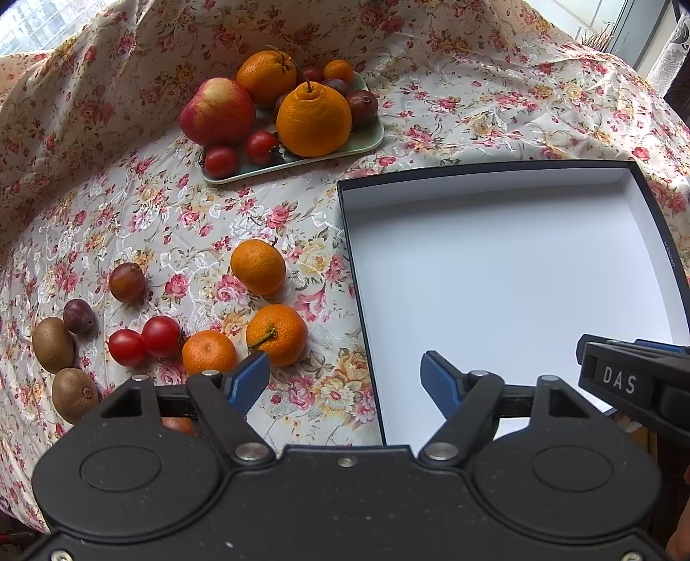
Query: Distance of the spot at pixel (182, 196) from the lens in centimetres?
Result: Depth: 28.9 cm.
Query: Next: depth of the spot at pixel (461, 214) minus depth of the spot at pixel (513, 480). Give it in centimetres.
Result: That's about 21.2 cm.
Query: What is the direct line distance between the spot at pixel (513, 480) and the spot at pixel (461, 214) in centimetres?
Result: About 24.1 cm.
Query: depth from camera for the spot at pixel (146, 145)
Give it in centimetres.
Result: 32.7 cm or so.
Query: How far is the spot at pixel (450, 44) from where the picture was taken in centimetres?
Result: The spot at pixel (450, 44) sits about 33.1 cm away.
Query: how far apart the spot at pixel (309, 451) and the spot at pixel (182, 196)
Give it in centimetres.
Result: approx 30.6 cm
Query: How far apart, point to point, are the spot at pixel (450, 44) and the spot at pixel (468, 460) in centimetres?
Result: ~46.3 cm
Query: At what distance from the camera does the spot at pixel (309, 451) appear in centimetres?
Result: It's 6.0 cm away.
